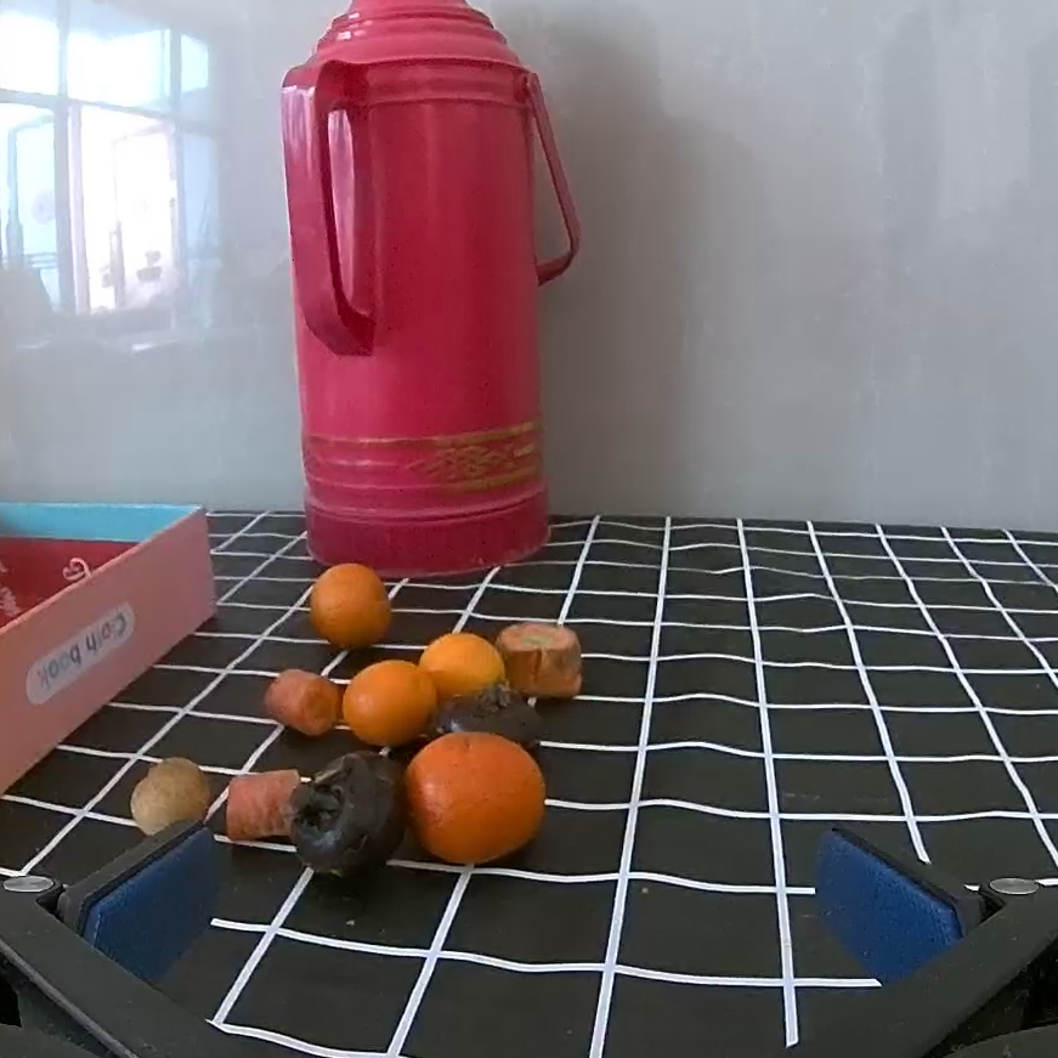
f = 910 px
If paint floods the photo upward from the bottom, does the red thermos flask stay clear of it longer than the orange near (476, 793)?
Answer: Yes
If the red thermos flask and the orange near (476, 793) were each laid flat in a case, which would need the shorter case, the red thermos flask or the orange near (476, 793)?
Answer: The orange
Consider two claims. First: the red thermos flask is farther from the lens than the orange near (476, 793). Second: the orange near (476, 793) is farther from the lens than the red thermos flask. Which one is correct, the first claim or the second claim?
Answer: The first claim
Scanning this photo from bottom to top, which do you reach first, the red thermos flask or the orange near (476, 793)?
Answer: The orange
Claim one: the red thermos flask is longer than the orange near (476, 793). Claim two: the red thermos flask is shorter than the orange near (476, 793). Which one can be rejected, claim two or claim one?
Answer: Claim two
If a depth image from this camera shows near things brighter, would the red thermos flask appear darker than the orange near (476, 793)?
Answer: Yes
